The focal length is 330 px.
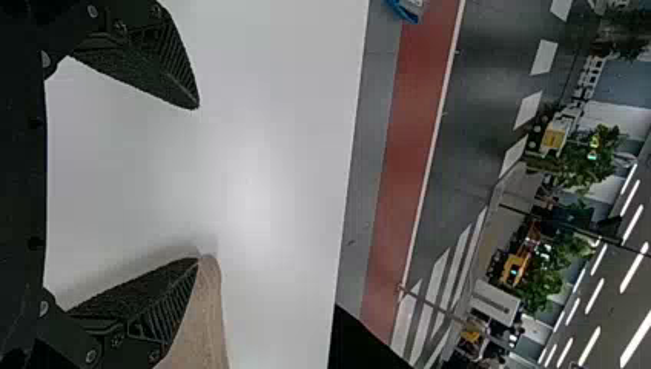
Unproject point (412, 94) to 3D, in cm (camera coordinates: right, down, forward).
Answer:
(61.9, -63.3, 237.5)

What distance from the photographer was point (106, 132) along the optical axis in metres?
0.231

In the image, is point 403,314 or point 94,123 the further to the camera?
point 403,314

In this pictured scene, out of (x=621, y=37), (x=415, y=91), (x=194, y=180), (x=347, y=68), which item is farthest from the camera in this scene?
(x=621, y=37)

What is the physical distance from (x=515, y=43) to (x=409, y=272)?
3105 millimetres

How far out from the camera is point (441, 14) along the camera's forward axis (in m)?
2.332

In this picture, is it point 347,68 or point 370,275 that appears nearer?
point 347,68

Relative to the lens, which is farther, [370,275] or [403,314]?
[403,314]

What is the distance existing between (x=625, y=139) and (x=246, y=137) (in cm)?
1198.4

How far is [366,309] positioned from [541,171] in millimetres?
6473

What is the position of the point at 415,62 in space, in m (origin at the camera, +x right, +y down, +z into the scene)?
(0.607, -0.819, 2.246)

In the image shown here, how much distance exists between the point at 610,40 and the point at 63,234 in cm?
1435.5

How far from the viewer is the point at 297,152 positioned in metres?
0.390

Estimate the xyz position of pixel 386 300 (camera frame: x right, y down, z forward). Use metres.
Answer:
(0.619, 1.201, 3.396)

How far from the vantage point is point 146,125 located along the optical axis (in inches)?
9.86

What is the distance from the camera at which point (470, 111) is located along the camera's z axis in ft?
11.618

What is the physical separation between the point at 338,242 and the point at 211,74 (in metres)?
0.336

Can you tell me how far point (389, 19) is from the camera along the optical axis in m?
1.853

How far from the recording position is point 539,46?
5290 mm

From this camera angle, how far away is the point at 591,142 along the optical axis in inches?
302.41

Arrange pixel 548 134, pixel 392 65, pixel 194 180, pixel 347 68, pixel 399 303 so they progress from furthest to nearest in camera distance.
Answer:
pixel 548 134
pixel 399 303
pixel 392 65
pixel 347 68
pixel 194 180

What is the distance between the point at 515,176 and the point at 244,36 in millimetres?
7851

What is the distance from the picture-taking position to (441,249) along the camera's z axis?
445.2 centimetres
